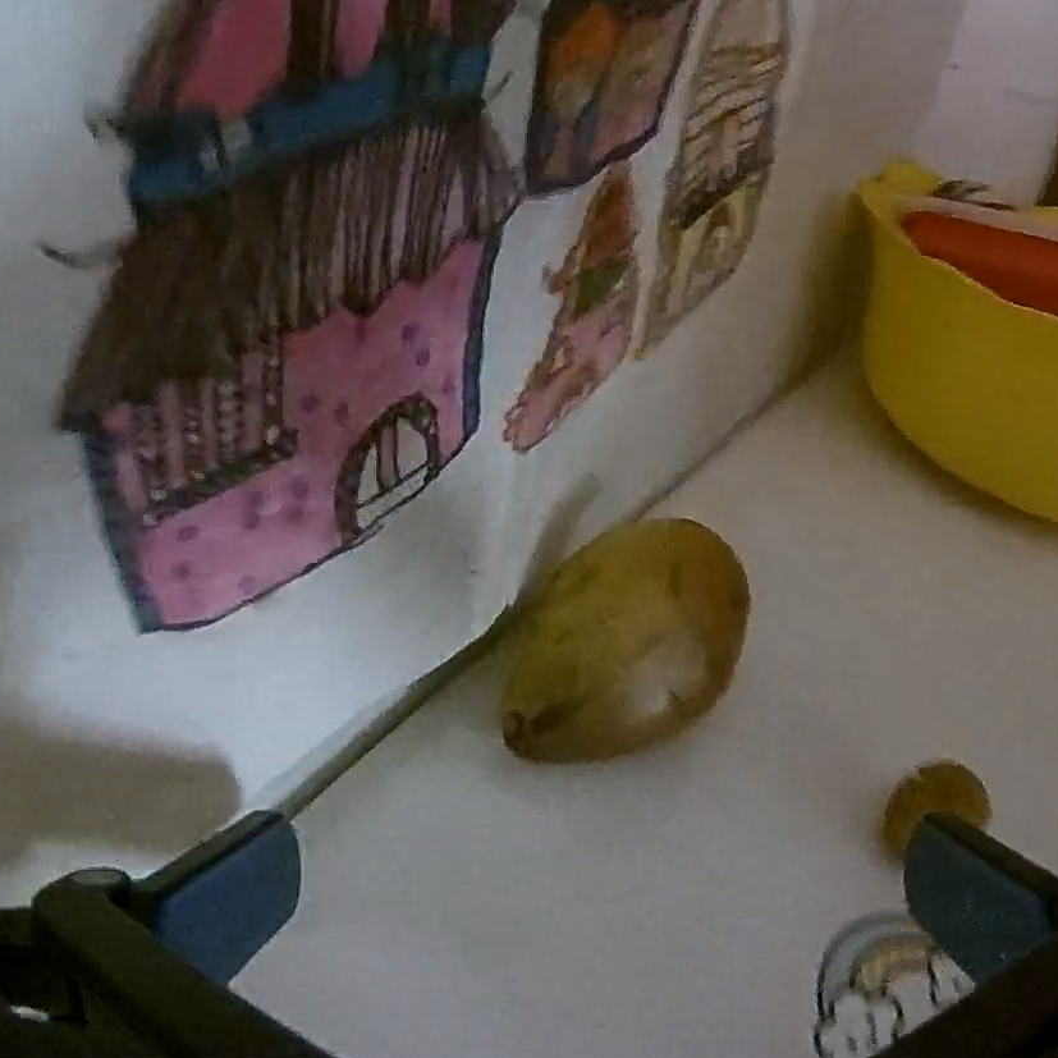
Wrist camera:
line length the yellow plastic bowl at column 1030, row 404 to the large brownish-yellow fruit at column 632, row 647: 19.8 centimetres
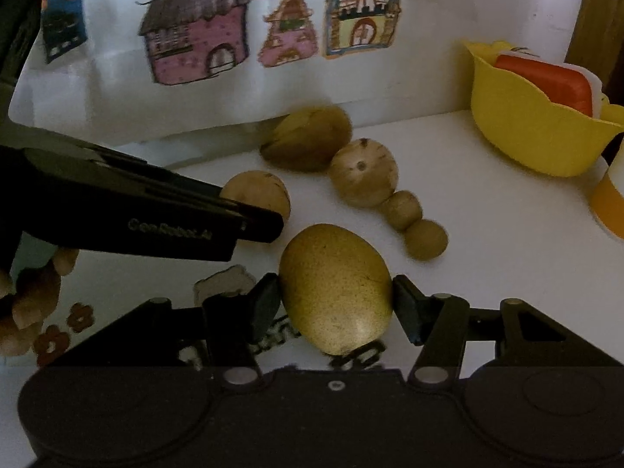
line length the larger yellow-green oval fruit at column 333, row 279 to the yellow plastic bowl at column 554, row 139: 25.4 centimetres
